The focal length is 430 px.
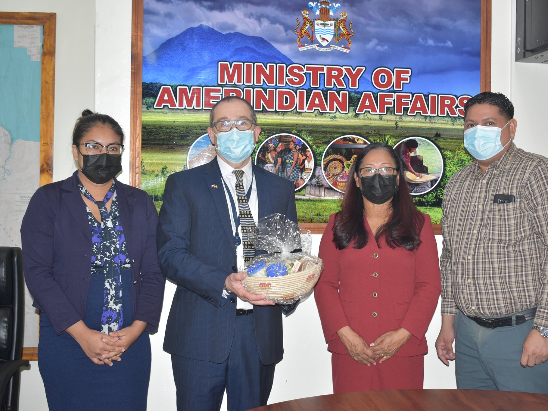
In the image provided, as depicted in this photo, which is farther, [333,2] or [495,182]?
[333,2]

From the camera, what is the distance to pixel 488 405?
138 cm

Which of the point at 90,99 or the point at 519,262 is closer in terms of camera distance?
the point at 519,262

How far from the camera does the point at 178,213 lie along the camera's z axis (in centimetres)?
206

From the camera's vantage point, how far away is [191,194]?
207cm

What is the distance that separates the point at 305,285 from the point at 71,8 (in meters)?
2.59

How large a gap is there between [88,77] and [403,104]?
220 centimetres

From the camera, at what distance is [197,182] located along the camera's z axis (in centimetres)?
212

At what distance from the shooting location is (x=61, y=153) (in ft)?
9.80

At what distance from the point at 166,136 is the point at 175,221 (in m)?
1.01

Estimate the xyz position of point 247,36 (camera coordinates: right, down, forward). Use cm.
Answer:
(-18, -114, 289)

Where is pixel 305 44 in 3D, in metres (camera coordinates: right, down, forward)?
(0.22, -1.10, 2.93)

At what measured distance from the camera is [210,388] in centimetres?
198

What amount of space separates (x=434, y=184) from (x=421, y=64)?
0.86m

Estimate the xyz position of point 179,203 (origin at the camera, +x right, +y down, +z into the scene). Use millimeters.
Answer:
(-451, -12, 2072)

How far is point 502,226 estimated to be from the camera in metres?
2.16

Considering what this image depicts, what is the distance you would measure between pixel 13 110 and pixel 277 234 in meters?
2.21

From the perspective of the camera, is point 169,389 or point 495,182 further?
point 169,389

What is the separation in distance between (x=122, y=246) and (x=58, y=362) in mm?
588

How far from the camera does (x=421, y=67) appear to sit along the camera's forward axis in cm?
302

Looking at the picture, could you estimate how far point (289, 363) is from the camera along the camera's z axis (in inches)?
115
